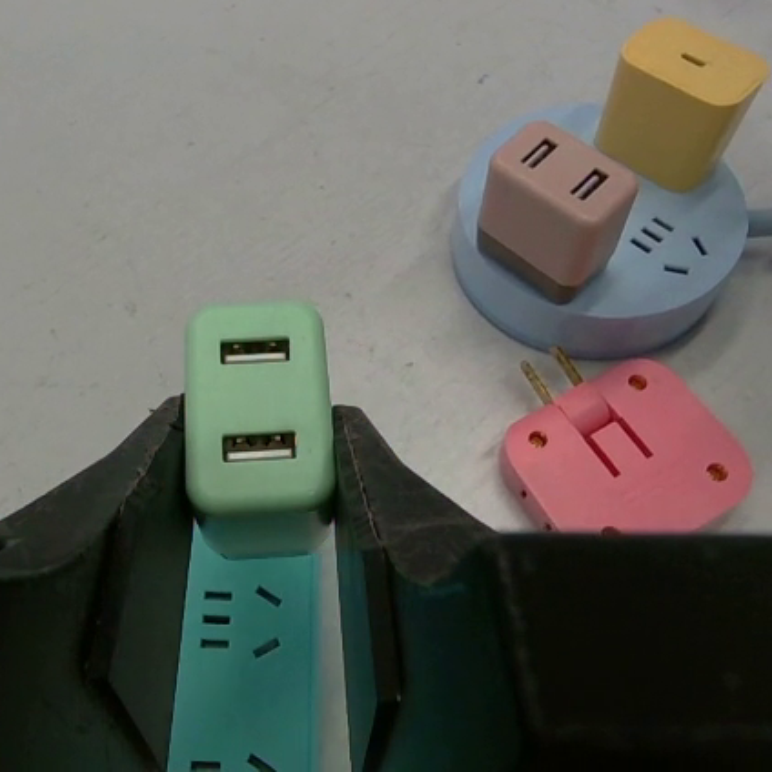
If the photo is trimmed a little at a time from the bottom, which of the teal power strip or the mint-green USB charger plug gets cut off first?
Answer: the teal power strip
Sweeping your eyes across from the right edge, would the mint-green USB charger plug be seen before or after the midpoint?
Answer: after
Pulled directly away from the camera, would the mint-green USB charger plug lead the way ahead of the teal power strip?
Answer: no
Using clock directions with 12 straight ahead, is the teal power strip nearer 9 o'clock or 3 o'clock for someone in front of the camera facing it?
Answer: 3 o'clock
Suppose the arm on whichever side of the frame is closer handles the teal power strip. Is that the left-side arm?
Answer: yes
